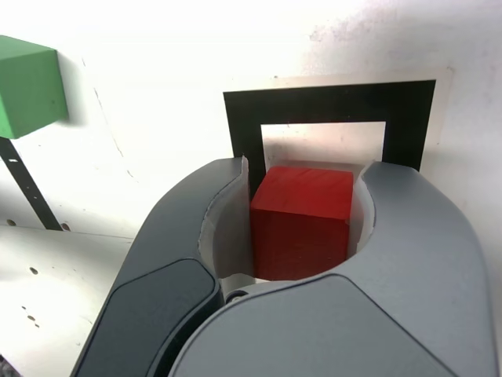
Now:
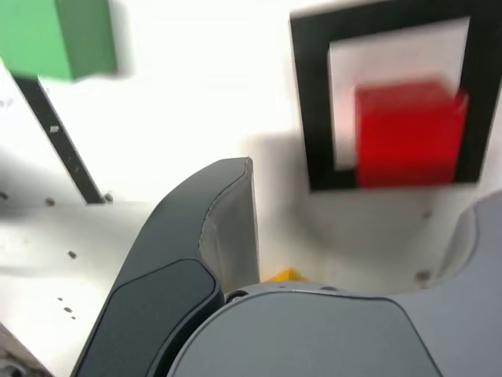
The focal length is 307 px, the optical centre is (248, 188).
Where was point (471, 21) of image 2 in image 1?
[385, 121]
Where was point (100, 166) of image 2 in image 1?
[57, 198]
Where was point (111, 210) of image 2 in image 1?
[69, 236]
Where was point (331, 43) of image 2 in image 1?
[262, 125]
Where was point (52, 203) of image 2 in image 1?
[14, 224]
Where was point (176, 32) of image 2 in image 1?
[122, 94]
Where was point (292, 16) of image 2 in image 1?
[225, 95]
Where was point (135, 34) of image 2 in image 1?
[84, 91]
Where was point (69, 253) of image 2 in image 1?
[30, 268]
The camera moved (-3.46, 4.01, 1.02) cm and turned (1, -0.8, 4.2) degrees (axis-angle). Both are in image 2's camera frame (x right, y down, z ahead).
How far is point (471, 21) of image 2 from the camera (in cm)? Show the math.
Match in image 1: (385, 121)
Lens distortion: small
Corrected for the turn = (385, 121) rotated by (-1, 0.8, -4.2) degrees = (385, 116)
Shift in y = 116 − 21 = 95 px
Pixels from centre = 116 − 188 = -72 px
Depth = (focal length × move down − pixels from centre × move ahead) ÷ shift = (307 × 4.01 − (-72) × 1.02) ÷ 95 = (1231.07 − (-73.44)) ÷ 95 = 1304.51 ÷ 95 = 13.7 cm
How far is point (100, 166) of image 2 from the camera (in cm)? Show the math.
Match in image 1: (57, 198)
Lens distortion: small
Corrected for the turn = (57, 198) rotated by (-1, 0.8, -4.2) degrees = (64, 217)
Shift in y = 217 − 166 = 51 px
Pixels from centre = 217 − 188 = 29 px
Depth = (focal length × move down − pixels from centre × move ahead) ÷ shift = (307 × 4.01 − 29 × 1.02) ÷ 51 = (1231.07 − 29.58) ÷ 51 = 1201.49 ÷ 51 = 23.6 cm
